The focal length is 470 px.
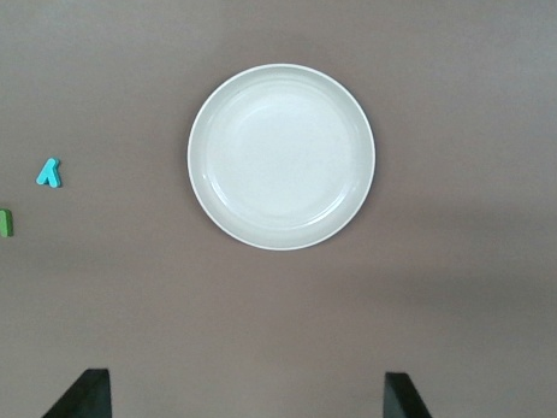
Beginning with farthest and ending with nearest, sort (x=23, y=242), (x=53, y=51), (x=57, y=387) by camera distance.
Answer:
(x=57, y=387) → (x=23, y=242) → (x=53, y=51)

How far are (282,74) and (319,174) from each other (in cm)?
11.4

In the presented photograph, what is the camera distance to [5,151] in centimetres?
52.3

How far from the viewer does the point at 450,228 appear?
0.53 metres

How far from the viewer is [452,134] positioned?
1.652 feet

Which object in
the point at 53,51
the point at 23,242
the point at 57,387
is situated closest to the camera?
the point at 53,51

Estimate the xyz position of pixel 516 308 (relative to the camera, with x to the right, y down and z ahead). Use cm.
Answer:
(28.6, 12.0, 55.2)

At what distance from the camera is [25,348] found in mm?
588

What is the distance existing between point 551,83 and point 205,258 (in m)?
0.42

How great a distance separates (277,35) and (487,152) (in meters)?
0.26

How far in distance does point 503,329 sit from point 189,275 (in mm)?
385

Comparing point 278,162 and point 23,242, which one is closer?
point 278,162

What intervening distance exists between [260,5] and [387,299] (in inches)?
14.09

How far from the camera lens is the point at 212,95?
1.563 feet

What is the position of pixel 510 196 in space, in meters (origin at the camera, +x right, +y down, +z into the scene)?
(0.261, -0.013, 0.518)

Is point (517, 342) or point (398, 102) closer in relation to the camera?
point (398, 102)

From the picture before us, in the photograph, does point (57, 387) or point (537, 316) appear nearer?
point (537, 316)

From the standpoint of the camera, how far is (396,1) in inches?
18.57

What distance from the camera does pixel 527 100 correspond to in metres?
0.49

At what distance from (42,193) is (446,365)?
0.53 meters

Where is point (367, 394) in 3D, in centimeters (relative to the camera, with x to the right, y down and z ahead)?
(11.4, 23.6, 58.9)

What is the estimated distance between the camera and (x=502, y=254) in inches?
21.08

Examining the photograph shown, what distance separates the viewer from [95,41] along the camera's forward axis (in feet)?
1.61
